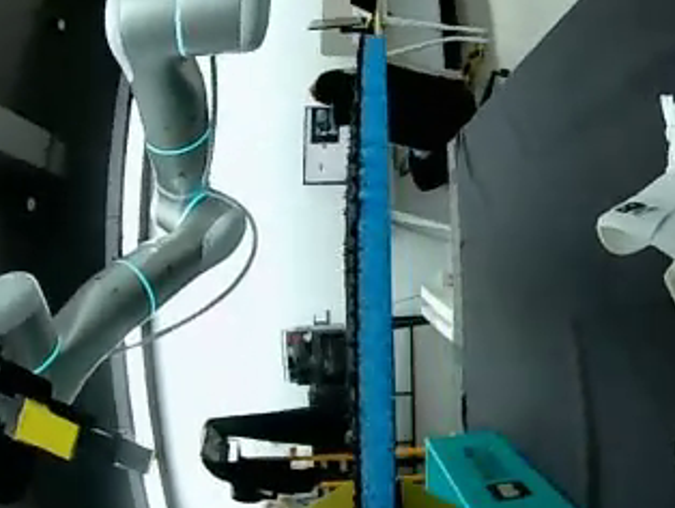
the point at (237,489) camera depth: 8 feet.
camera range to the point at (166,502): 11 feet.
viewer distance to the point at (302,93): 11 feet.
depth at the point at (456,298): 4 feet.
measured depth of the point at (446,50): 11 feet.
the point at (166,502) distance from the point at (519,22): 14 feet.
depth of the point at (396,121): 7 feet.
